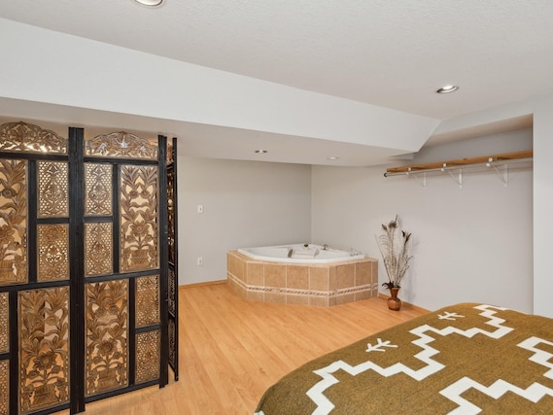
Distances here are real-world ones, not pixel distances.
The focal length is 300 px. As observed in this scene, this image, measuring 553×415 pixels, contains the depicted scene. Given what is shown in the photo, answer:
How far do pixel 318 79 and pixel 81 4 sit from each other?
4.26ft

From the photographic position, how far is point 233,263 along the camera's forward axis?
466cm

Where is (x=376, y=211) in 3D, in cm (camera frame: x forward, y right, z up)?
(429, 143, -6)

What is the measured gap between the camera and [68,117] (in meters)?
1.79

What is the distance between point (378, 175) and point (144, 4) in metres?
3.61

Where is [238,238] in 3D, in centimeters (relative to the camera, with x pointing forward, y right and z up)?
(522, -64, -53)

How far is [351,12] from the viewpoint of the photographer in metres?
1.27

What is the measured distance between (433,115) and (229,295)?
11.3 feet

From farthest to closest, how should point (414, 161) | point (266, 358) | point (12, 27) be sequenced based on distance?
point (414, 161) → point (266, 358) → point (12, 27)

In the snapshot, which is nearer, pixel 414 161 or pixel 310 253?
pixel 414 161

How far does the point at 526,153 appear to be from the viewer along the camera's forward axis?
2.47m

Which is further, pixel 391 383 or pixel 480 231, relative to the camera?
pixel 480 231

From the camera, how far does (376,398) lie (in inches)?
42.6

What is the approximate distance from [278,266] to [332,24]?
3.16 meters

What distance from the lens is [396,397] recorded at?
3.56 ft

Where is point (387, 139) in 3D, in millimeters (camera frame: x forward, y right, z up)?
(2770, 1022, 625)

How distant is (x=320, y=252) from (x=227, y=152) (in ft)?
8.82

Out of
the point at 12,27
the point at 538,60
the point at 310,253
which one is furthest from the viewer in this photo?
the point at 310,253

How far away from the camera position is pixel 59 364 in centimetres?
201

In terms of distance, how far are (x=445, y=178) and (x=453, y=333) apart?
2.28m

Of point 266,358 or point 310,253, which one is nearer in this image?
point 266,358

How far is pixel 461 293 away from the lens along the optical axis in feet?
10.8

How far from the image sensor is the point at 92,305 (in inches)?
82.2
